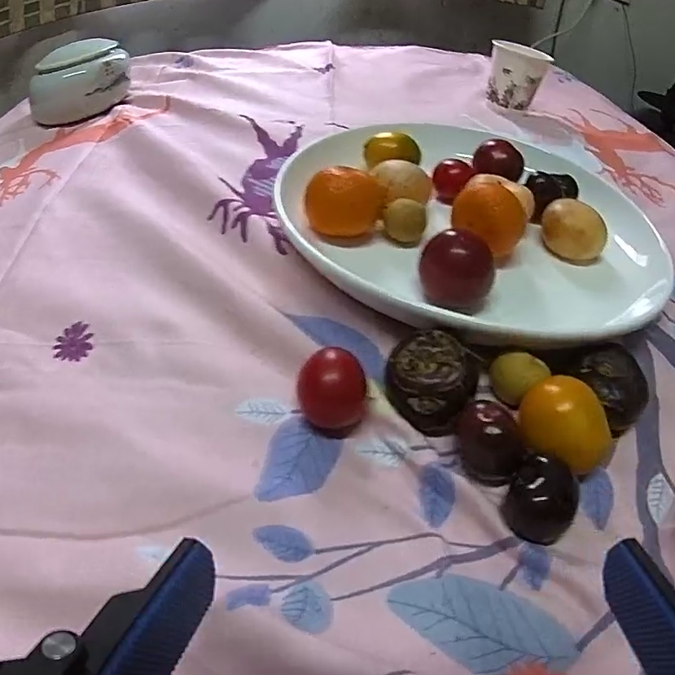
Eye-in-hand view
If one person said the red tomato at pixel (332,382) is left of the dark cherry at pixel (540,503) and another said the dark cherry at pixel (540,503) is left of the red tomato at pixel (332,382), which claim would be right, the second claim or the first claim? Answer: the first claim
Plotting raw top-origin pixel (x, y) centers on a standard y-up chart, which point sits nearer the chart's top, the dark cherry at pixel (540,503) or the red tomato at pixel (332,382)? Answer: the dark cherry
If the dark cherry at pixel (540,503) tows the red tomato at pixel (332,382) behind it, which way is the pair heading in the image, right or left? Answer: right
